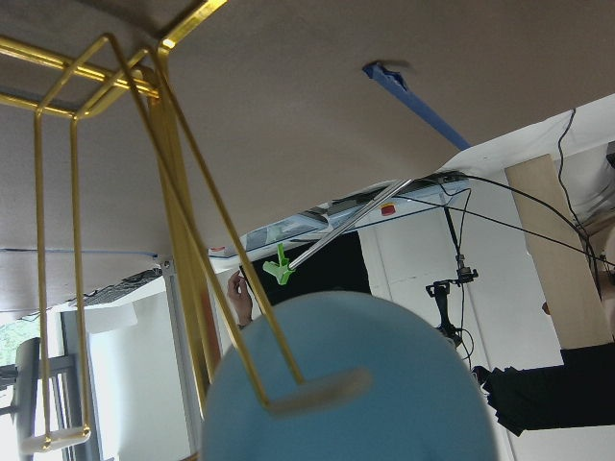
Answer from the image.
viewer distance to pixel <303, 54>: 8.9 inches.
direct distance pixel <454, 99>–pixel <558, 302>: 30.3 inches.
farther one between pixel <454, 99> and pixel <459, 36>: Pixel <454, 99>.
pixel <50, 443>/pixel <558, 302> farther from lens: Pixel <558, 302>.
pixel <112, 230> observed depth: 18.0 inches.
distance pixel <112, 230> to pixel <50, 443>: 11.6 inches.
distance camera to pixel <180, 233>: 7.7 inches.
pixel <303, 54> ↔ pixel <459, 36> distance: 3.4 inches.
